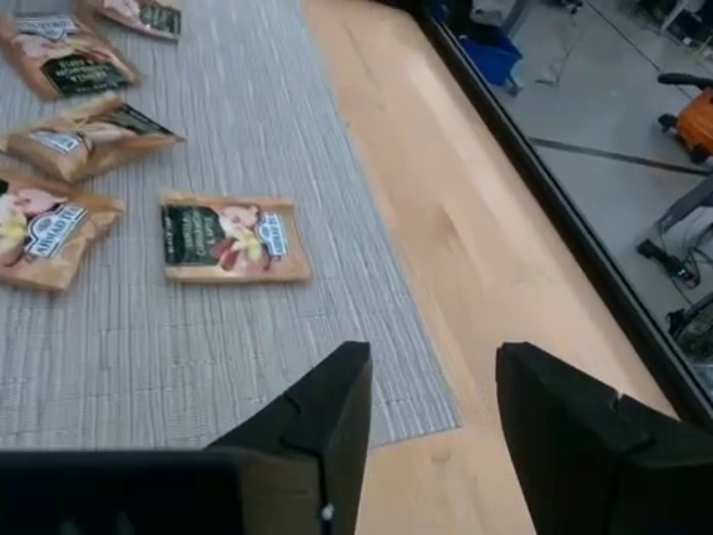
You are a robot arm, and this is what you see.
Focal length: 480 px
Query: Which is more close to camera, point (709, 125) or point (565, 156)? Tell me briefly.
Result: Point (565, 156) is nearer the lens.
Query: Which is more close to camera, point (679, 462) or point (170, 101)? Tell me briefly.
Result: Point (679, 462) is nearer the lens.
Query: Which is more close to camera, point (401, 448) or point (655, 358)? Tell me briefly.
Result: Point (401, 448) is nearer the lens.
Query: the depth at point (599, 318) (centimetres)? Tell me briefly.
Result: It's about 35.1 cm away.
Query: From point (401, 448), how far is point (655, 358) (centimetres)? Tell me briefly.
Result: About 21.9 cm apart.
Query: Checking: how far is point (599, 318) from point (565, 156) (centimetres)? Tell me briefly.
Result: It comes to 243.3 cm.
